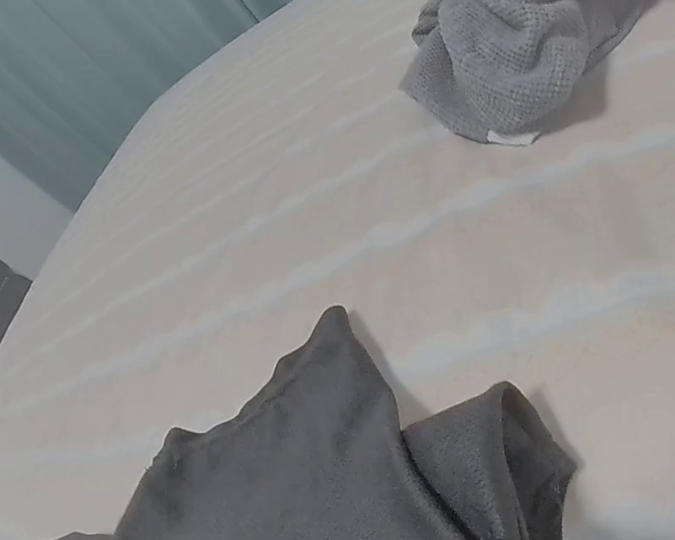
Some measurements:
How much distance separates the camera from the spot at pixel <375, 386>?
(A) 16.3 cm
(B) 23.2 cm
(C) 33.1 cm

(A)

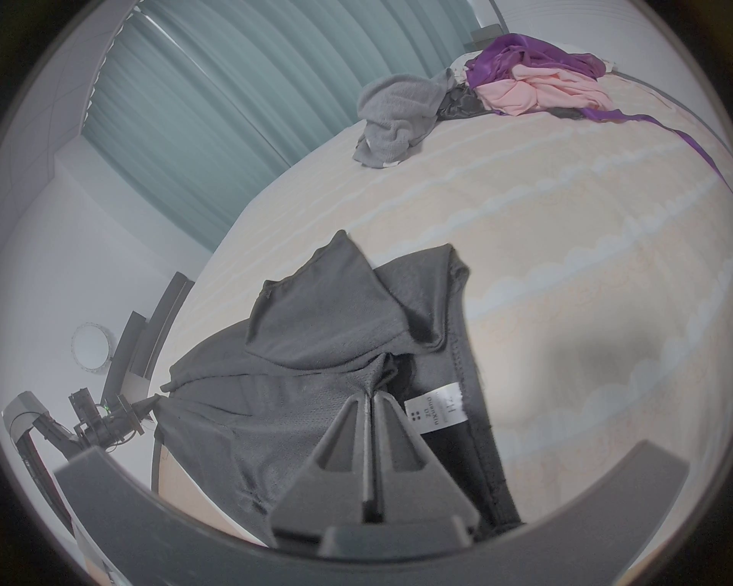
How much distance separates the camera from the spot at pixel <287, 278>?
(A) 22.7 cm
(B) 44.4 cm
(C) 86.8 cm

(A)

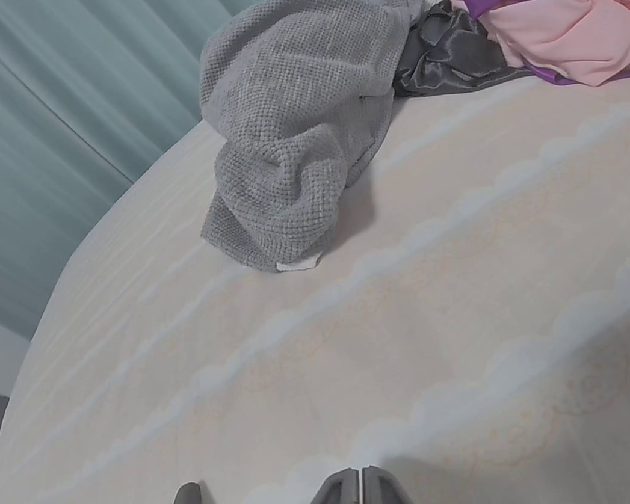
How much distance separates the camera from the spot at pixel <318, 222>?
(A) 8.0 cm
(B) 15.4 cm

(B)

